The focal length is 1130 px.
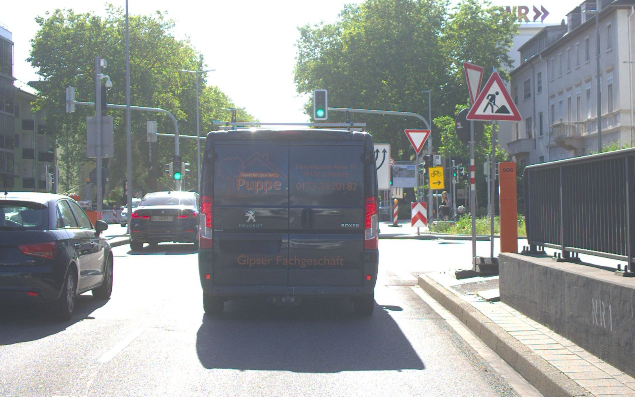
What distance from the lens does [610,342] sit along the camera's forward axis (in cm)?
875

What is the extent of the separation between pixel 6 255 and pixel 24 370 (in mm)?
2636

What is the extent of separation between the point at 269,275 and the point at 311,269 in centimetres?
47

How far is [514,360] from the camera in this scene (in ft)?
32.4

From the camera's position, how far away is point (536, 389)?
8.71 metres

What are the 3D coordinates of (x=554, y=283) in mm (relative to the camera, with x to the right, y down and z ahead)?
(2248, 829, 10650)

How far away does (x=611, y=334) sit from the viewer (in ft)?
28.5

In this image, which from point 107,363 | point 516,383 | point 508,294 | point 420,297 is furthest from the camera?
point 420,297

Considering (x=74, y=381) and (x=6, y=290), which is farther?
(x=6, y=290)

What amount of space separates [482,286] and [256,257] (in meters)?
4.16

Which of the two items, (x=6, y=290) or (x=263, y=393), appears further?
(x=6, y=290)

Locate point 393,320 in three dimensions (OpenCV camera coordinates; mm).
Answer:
(904, 1442, 13105)

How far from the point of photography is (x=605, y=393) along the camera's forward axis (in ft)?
24.8

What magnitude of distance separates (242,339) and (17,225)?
2.65m

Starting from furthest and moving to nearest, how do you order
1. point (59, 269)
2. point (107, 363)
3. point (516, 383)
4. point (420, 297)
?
1. point (420, 297)
2. point (59, 269)
3. point (107, 363)
4. point (516, 383)

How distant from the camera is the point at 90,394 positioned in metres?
8.44

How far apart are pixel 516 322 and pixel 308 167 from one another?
275 cm

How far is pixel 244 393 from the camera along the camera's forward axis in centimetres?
842

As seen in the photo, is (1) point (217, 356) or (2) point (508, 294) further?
(2) point (508, 294)

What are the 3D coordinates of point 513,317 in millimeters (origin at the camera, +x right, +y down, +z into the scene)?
(2094, 1288, 11963)

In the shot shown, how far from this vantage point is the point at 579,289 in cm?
970

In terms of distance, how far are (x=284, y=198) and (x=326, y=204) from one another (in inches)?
17.8

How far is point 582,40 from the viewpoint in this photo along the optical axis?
72534 millimetres
